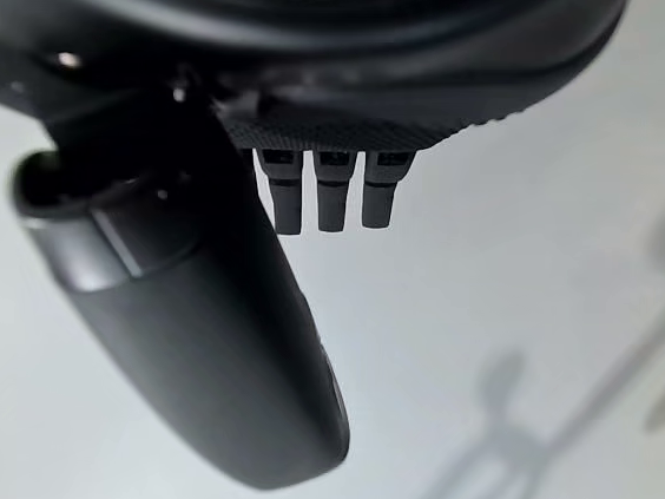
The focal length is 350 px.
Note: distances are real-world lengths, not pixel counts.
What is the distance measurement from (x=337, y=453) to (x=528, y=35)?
0.11 meters

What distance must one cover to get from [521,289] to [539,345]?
0.06 metres

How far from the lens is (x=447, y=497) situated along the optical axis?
1.255ft

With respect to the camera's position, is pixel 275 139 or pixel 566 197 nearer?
pixel 275 139

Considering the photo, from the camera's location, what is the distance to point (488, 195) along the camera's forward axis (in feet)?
1.27

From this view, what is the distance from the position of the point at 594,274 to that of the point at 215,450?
44.3 cm

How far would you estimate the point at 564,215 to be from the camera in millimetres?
394

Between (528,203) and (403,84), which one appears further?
(528,203)

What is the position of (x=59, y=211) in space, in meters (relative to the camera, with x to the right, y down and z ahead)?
(-0.043, -0.006, 0.054)

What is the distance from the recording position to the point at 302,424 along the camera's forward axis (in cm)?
8.4

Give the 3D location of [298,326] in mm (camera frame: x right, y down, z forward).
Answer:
(-8, 17, 79)

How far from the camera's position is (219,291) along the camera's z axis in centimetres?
6.4

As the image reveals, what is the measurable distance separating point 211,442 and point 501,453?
0.41 meters

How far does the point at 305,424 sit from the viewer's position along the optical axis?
8.5 centimetres

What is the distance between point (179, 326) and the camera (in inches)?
2.53

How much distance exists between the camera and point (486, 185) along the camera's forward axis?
1.266ft

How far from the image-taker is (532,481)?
15.48 inches

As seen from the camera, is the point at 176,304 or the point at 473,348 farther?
the point at 473,348

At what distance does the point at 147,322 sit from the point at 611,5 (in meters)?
0.11

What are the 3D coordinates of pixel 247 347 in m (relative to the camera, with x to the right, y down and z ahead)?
(-0.017, 0.020, 0.070)

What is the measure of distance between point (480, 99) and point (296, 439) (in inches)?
3.47
